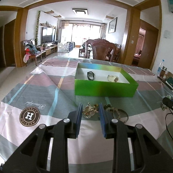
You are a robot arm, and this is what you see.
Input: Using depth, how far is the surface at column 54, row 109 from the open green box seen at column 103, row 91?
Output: The distance is about 0.197m.
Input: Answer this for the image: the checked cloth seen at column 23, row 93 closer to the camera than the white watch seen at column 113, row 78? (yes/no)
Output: Yes
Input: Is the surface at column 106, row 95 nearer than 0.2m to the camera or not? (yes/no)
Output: No
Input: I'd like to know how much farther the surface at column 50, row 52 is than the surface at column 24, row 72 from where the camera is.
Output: My estimate is 1.756m.
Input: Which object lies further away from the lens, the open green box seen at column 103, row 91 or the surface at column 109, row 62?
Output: I think the surface at column 109, row 62.
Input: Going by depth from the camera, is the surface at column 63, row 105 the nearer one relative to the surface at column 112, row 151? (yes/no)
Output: No
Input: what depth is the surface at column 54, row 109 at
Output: About 0.250m.
